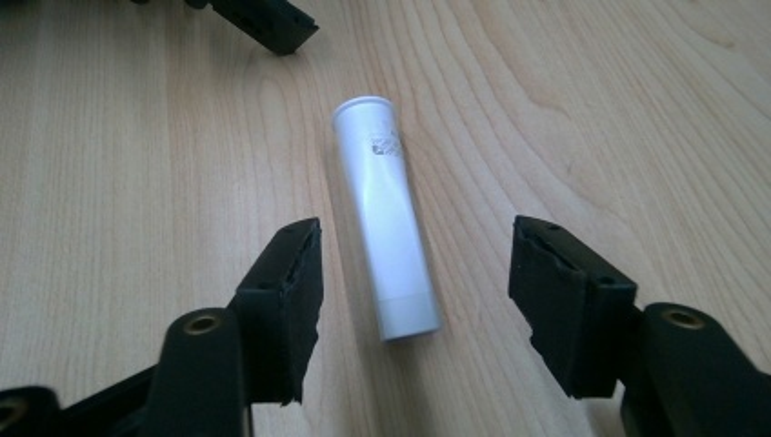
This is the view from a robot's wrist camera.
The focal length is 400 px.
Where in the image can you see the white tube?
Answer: (388, 213)
